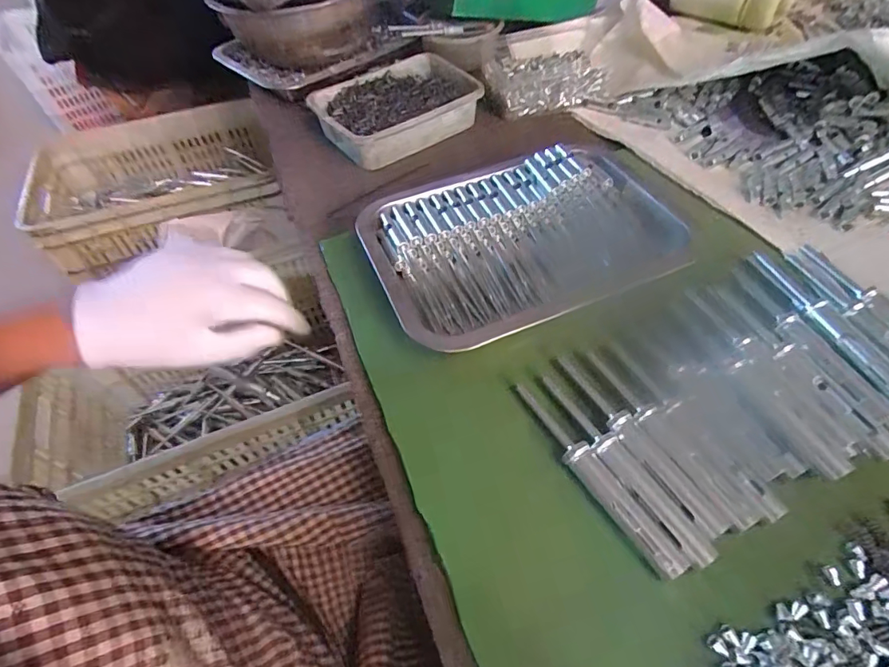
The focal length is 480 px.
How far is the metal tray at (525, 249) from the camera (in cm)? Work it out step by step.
Endpoints: (394, 312), (668, 206)
Actual span ≈ 25.6 cm
Span in the image = √((668 − 394)² + (312 − 206)²) = 294 px
Distance from the camera = focal length × actual span ÷ span in the image = 480 × 25.6 ÷ 294 = 41.8 cm
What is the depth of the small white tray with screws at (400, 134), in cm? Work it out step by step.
Endpoints: (326, 137), (480, 82)
Actual span ≈ 19.2 cm
Span in the image = √((480 − 326)² + (137 − 82)²) = 164 px
Distance from the camera = focal length × actual span ÷ span in the image = 480 × 19.2 ÷ 164 = 56.2 cm
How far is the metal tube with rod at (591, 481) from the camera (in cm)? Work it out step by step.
Endpoints: (516, 384), (679, 574)
Actual span ≈ 15.8 cm
Span in the image = √((679 − 516)² + (574 − 384)²) = 250 px
Distance from the camera = focal length × actual span ÷ span in the image = 480 × 15.8 ÷ 250 = 30.3 cm
